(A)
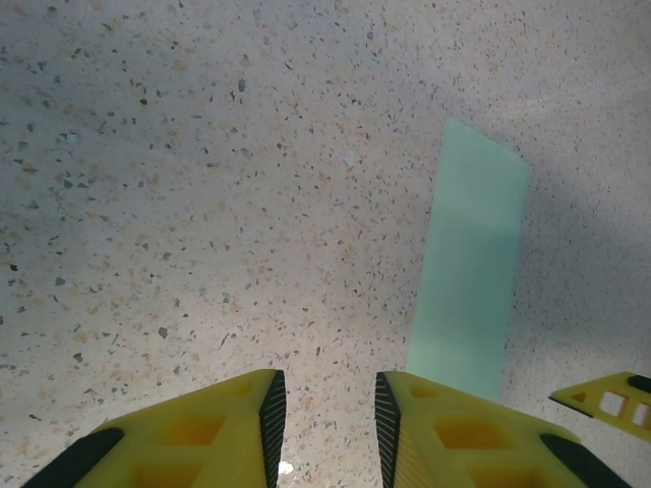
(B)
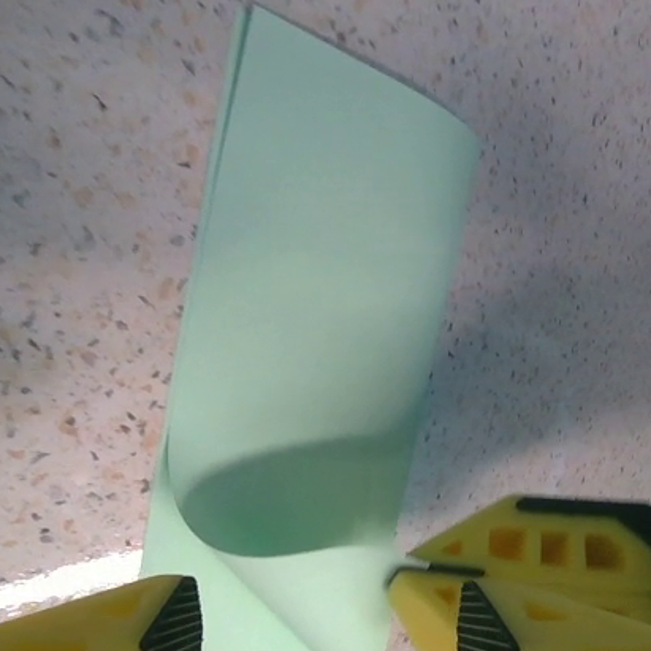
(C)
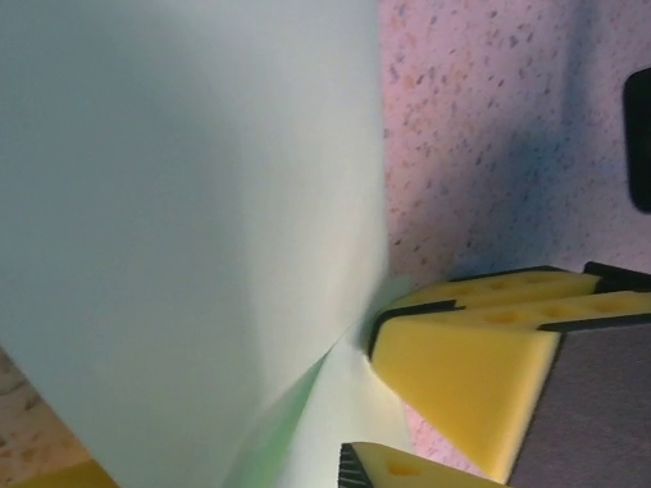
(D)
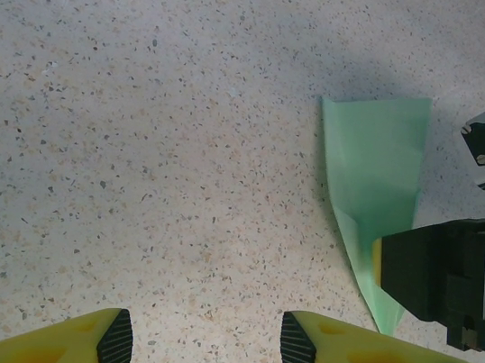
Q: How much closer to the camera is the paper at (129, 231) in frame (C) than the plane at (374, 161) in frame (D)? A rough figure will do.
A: 23 centimeters
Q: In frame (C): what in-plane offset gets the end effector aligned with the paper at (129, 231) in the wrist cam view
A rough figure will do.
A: left 2 centimeters, up 4 centimeters
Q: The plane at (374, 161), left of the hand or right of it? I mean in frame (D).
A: right
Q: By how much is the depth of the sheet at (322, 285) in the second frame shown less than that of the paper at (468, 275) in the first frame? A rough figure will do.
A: 9 centimeters
